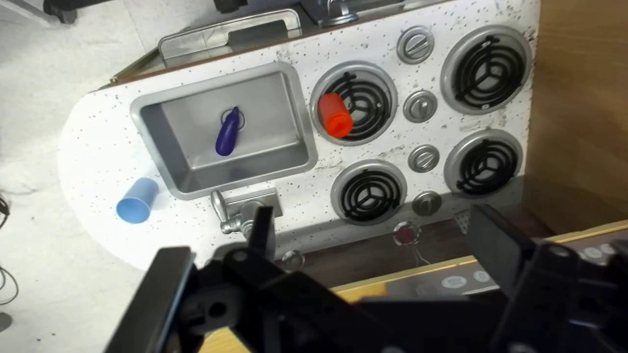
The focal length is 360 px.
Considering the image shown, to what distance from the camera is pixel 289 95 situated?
1.888ft

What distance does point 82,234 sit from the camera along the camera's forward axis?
124.8 cm

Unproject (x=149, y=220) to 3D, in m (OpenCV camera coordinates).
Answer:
(-0.265, 0.071, 0.583)

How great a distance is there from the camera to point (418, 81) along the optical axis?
0.520 meters

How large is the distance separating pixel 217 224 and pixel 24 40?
31.93 inches

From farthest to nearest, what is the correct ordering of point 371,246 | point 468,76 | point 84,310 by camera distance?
1. point 84,310
2. point 371,246
3. point 468,76

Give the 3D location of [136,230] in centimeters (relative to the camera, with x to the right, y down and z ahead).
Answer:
(-29.4, 8.9, 59.7)

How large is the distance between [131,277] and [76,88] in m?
0.723

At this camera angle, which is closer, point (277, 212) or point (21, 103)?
point (277, 212)

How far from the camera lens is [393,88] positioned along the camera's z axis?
1.689ft

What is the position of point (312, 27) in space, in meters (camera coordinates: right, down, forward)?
(-0.001, -0.221, 0.531)

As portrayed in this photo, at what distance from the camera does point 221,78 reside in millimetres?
501

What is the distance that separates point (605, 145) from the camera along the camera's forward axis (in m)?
0.436

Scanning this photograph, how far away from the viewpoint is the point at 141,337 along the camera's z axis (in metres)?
0.077

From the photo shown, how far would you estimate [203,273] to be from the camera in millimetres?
111

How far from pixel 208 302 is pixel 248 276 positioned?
0.013m

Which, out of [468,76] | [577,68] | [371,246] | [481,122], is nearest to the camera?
[577,68]

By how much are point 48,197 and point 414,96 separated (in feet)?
3.960

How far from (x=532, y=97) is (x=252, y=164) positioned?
1.469ft

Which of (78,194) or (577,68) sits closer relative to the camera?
(577,68)

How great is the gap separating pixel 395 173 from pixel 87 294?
135.8 centimetres

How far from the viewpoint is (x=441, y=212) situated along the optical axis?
0.633 metres
